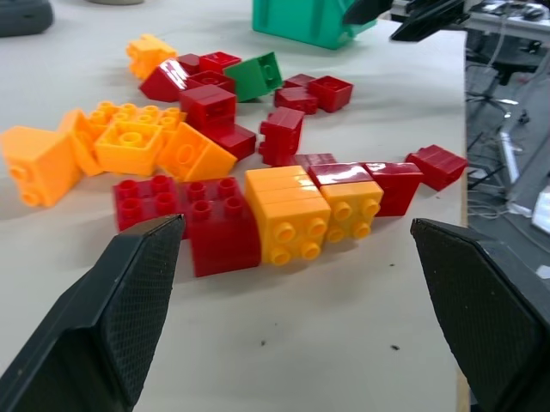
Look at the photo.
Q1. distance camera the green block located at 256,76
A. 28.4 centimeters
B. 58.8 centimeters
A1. A. 28.4 centimeters

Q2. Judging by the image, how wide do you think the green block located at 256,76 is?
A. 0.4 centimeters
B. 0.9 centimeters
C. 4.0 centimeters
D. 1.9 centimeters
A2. C. 4.0 centimeters

